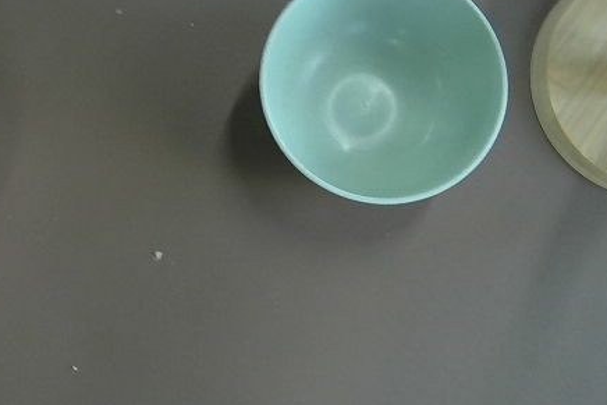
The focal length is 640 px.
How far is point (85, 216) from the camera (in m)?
0.39
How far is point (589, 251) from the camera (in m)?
0.40
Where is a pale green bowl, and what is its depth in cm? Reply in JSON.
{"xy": [383, 84], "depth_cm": 39.6}
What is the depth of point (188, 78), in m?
0.40
